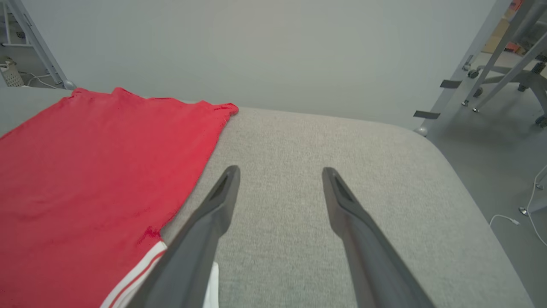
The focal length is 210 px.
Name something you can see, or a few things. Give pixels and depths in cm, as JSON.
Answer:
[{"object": "garment", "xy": [98, 171], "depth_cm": 26.6}]

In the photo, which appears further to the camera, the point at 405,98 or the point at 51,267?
the point at 405,98

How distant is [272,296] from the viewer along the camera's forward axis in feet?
0.60

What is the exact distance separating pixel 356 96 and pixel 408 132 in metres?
0.22

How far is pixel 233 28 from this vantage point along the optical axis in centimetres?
51.0

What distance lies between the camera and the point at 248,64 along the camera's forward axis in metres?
0.56

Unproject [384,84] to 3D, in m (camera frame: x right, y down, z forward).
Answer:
(0.298, -0.181, 0.545)

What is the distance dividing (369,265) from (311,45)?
1.776 ft

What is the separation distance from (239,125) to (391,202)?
25.6 cm

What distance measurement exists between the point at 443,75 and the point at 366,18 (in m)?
0.25

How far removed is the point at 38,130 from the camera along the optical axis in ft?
1.03

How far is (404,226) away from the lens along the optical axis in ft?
0.79

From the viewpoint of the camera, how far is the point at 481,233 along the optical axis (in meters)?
0.24

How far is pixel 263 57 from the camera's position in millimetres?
547

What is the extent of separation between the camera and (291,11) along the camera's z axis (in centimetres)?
46.7

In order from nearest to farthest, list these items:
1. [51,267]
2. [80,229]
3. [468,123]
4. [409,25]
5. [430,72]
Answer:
[51,267]
[80,229]
[409,25]
[430,72]
[468,123]

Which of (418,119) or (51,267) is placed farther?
(418,119)

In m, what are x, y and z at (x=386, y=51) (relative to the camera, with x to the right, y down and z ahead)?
(0.276, -0.244, 0.491)
